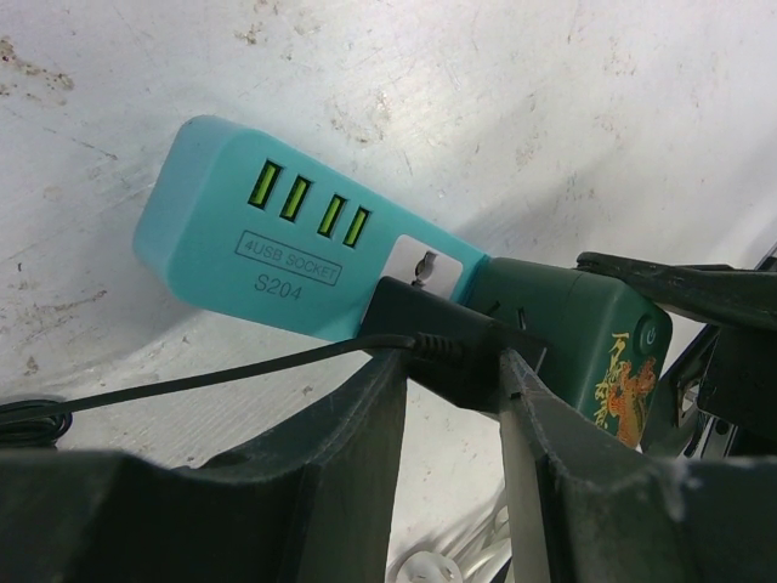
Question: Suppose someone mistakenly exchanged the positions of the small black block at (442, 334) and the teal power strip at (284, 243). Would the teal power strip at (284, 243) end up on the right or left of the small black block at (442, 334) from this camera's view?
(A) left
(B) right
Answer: (B)

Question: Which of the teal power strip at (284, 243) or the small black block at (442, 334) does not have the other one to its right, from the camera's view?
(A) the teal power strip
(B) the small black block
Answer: (B)

